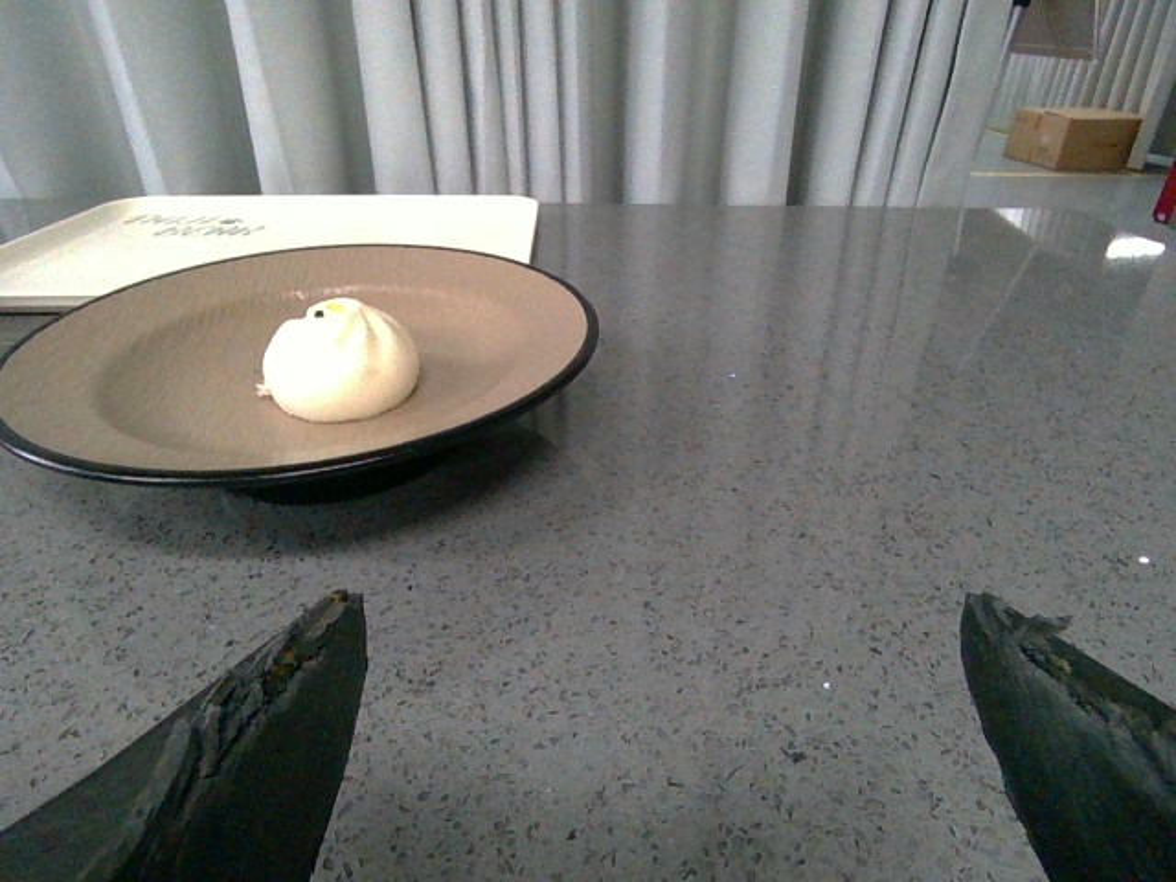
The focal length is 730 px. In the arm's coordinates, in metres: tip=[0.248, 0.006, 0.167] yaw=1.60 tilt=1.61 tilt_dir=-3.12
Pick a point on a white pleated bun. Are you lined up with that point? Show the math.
White pleated bun: at (340, 361)
Going straight down, the gripper lands: below the image
Error right in the image: about -0.099 m
Error up in the image: about 0.171 m
Image right, in the arm's axes = (cos(yaw), sin(yaw)) = (cos(1.60), sin(1.60)) = (-0.029, 1.000)
Image up, in the arm's axes = (-sin(yaw), cos(yaw)) = (-1.000, -0.029)
Move = error right * image right + error up * image up = -0.099 * (-0.029, 1.000) + 0.171 * (-1.000, -0.029) = (-0.168, -0.104) m
New position = tip + move = (0.248, 0.006) + (-0.168, -0.104) = (0.080, -0.098) m
Length of the move = sqrt((-0.168)^2 + (-0.104)^2) = 0.198 m
Lined up (within 0.02 m)? 0.198 >= 0.02, so no
